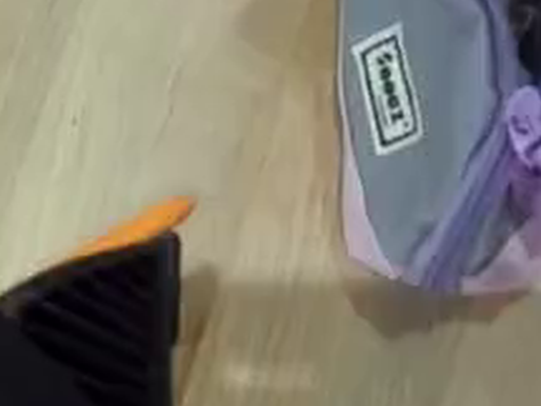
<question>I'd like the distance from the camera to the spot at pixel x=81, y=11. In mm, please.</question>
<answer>~374 millimeters</answer>
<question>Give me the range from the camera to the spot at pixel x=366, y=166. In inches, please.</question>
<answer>~12.6 inches</answer>
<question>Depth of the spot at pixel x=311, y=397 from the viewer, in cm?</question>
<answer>~34.2 centimeters</answer>
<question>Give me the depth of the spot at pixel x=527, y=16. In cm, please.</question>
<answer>~33.4 centimeters</answer>
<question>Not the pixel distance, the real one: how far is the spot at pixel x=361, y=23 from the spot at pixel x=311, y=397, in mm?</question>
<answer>~136 millimeters</answer>
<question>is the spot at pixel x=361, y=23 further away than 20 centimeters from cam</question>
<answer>yes</answer>
